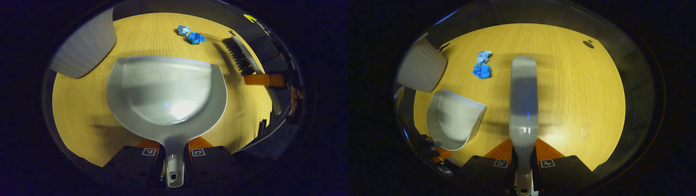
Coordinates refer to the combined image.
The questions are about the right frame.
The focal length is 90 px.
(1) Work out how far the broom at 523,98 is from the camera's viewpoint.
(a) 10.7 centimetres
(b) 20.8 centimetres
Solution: (a) 10.7 centimetres
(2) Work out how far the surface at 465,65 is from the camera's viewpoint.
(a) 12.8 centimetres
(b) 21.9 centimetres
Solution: (b) 21.9 centimetres
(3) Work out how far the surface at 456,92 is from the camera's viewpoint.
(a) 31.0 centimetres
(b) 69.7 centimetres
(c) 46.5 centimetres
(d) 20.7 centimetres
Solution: (d) 20.7 centimetres
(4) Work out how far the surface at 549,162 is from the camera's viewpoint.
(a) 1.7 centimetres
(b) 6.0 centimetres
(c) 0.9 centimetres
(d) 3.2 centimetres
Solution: (b) 6.0 centimetres
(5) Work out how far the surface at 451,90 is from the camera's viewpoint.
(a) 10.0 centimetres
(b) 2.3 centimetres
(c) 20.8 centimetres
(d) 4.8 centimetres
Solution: (c) 20.8 centimetres
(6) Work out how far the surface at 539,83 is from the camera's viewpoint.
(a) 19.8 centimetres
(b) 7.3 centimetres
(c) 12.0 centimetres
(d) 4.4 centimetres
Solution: (a) 19.8 centimetres
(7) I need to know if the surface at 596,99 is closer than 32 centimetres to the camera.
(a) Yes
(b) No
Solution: (a) Yes
